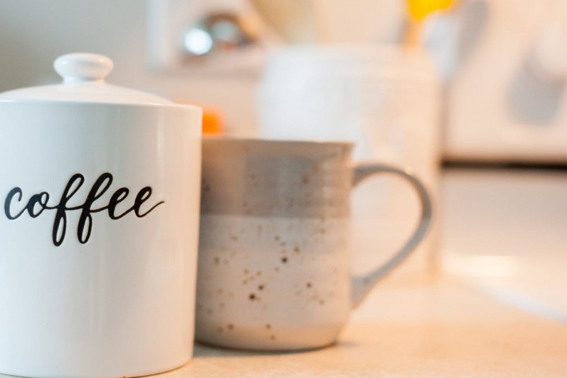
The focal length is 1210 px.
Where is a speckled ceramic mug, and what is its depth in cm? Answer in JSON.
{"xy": [283, 242], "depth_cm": 56.6}
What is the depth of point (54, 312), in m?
0.507
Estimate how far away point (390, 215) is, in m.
0.791
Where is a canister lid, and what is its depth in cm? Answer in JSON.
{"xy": [85, 84], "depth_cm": 52.7}
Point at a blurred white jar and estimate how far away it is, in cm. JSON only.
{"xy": [366, 119], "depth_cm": 77.6}
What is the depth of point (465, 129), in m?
0.853
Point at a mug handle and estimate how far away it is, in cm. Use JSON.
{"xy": [410, 244], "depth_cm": 60.8}
